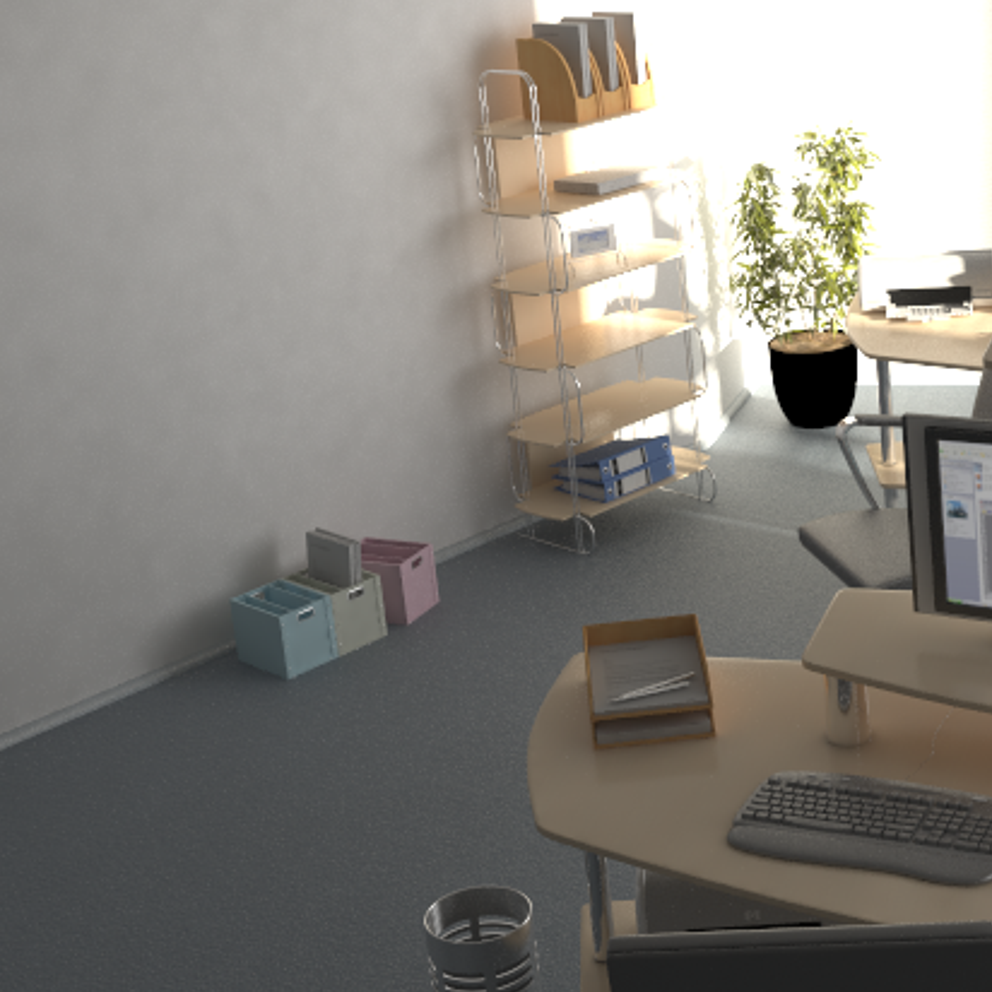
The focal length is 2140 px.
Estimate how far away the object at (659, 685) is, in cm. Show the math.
Edge pixels: (614, 698), (694, 678)
Physical size ≈ 15.3 cm
Size in the image = √((694 − 614)² + (698 − 678)²) = 82 px
Distance = focal length × physical size ÷ size in the image = 2140 × 15.3 ÷ 82 = 399.3 cm
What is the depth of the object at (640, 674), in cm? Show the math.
Edge pixels: (586, 674), (706, 662)
Physical size ≈ 22.9 cm
Size in the image = √((706 − 586)² + (674 − 662)²) = 121 px
Distance = focal length × physical size ÷ size in the image = 2140 × 22.9 ÷ 121 = 405.0 cm
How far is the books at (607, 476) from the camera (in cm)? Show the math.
Edge pixels: (555, 487), (674, 463)
Physical size ≈ 40.4 cm
Size in the image = √((674 − 555)² + (487 − 463)²) = 121 px
Distance = focal length × physical size ÷ size in the image = 2140 × 40.4 ÷ 121 = 714.5 cm
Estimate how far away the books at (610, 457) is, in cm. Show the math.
Edge pixels: (554, 469), (673, 457)
Physical size ≈ 39.8 cm
Size in the image = √((673 − 554)² + (469 − 457)²) = 120 px
Distance = focal length × physical size ÷ size in the image = 2140 × 39.8 ÷ 120 = 709.8 cm
